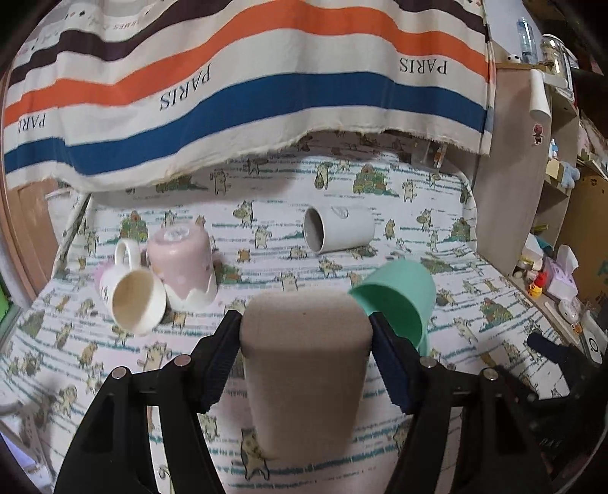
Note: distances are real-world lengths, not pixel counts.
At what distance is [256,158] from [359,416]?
42.2cm

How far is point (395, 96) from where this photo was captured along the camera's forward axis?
1.247 ft

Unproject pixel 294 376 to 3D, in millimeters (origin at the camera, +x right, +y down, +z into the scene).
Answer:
(-4, 56, 97)

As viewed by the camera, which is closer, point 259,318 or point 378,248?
point 259,318

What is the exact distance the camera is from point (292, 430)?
0.104m

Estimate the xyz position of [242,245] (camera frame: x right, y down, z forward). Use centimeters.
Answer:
(-11.1, -1.5, 42.1)

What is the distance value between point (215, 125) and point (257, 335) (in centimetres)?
29.7

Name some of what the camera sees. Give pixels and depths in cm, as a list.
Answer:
- striped cloth [243, 87]: 25.3 cm
- cream mug [133, 300]: 23.7 cm
- beige square cup [304, 365]: 9.6 cm
- white cup [338, 230]: 37.7 cm
- pink cup [184, 266]: 24.2 cm

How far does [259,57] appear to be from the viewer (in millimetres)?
233

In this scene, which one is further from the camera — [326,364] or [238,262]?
[238,262]

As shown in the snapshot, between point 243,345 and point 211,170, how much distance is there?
38.2cm

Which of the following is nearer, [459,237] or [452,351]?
[452,351]

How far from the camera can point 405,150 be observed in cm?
56.3

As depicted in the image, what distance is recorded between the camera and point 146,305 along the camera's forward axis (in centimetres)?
25.2

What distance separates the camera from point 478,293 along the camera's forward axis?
32.9 cm

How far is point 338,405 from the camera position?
10.4 cm

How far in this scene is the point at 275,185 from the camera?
0.426 metres

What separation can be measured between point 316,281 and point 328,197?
18.9 centimetres
